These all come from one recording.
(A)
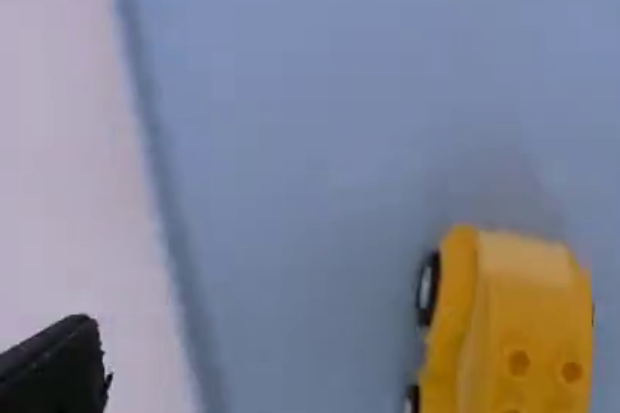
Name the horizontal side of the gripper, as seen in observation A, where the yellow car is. right
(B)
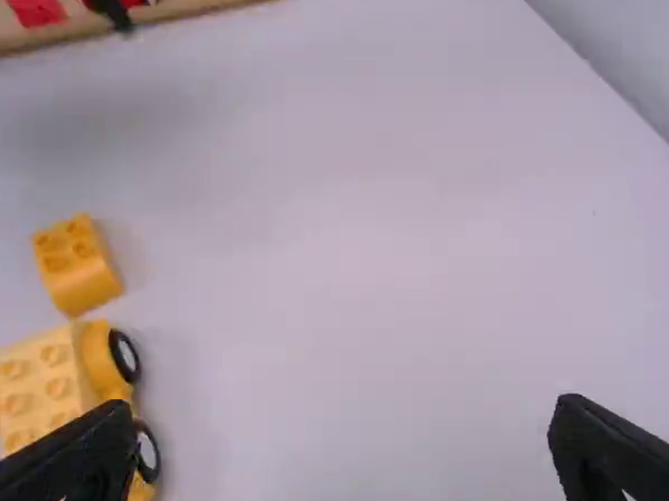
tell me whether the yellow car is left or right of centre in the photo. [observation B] left
